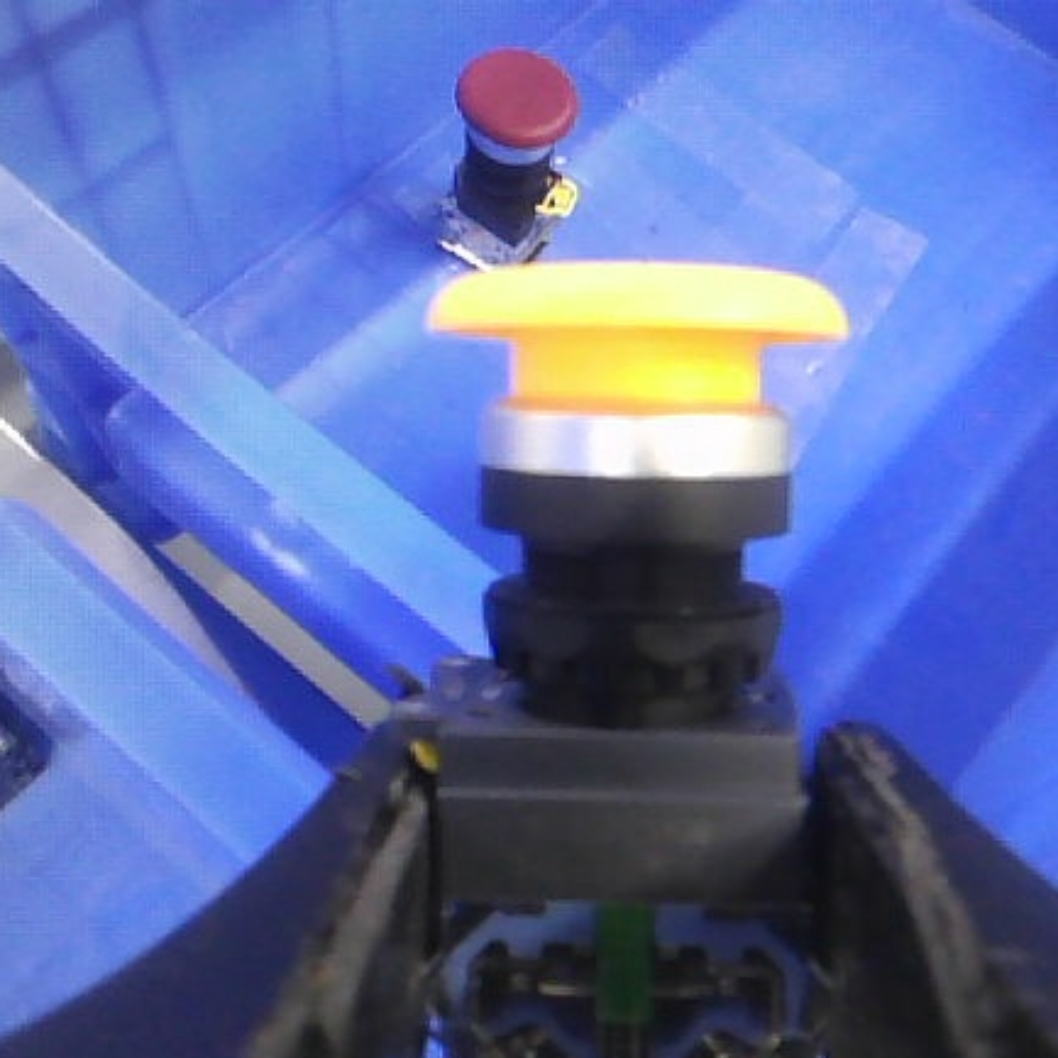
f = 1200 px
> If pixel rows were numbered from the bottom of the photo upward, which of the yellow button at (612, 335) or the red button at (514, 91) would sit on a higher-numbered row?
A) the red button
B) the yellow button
A
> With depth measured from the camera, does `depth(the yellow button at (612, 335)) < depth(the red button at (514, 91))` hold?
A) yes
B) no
A
